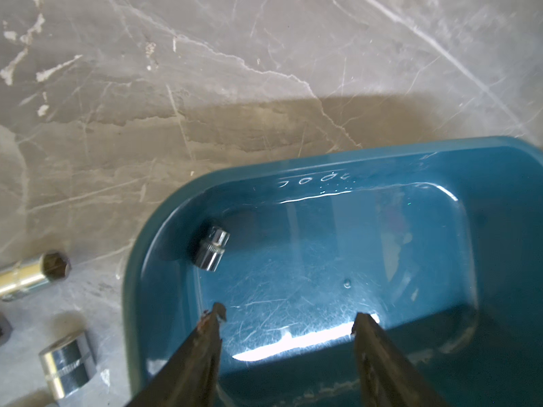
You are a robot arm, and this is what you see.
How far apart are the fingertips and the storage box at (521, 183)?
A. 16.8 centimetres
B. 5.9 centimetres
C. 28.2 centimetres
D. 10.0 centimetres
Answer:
A
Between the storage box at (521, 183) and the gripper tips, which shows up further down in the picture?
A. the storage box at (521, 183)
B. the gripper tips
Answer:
B
